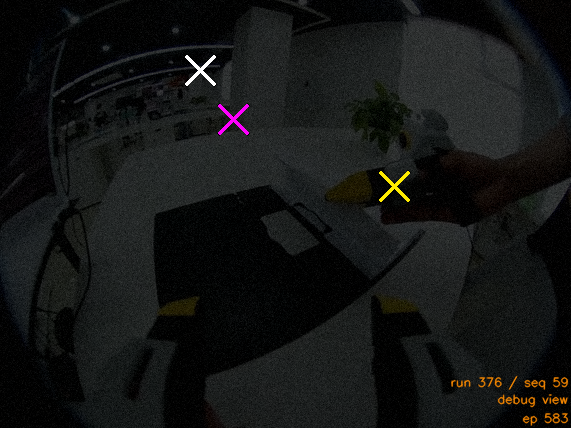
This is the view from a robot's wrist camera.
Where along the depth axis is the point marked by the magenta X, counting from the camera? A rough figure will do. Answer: It's about 280 cm away.
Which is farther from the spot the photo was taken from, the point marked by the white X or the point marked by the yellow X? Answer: Farther: the point marked by the white X
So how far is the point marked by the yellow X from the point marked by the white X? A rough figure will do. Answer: Around 832 cm.
